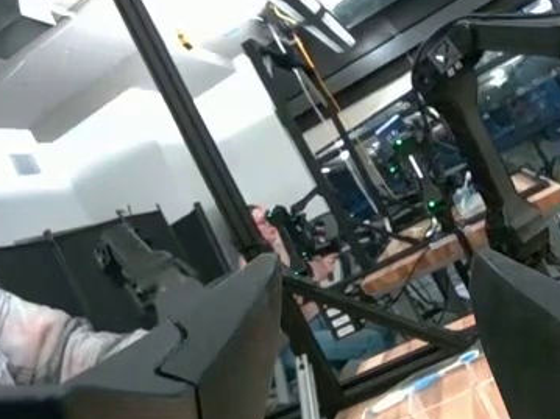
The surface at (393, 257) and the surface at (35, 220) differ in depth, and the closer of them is the surface at (393, 257).
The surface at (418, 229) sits 7ft from the camera.
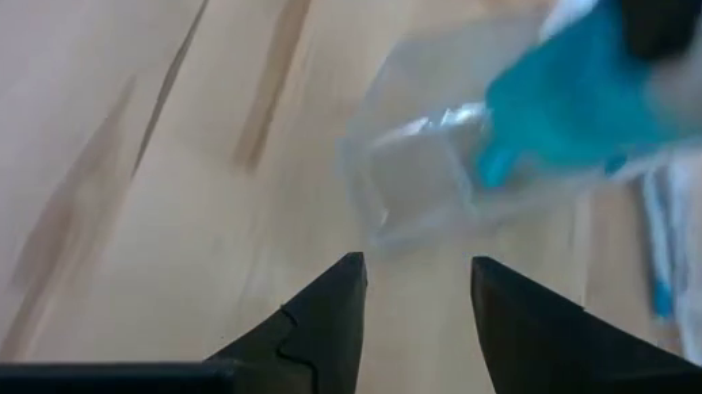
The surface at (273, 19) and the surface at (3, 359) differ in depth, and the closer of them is the surface at (3, 359).
